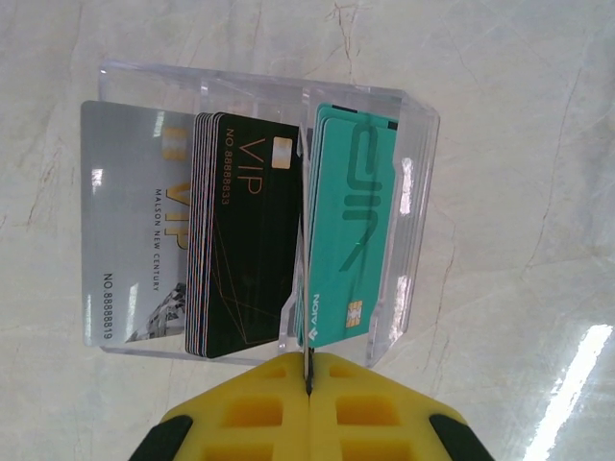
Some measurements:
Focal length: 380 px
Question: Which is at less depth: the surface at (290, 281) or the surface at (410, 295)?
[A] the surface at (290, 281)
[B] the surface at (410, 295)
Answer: [A]

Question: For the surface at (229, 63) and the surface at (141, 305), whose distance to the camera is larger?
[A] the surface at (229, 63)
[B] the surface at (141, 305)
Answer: [A]

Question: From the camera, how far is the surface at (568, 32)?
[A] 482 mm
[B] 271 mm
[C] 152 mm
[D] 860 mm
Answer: [C]

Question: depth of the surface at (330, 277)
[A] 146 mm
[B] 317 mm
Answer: [A]

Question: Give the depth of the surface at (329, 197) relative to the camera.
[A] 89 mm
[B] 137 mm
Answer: [B]

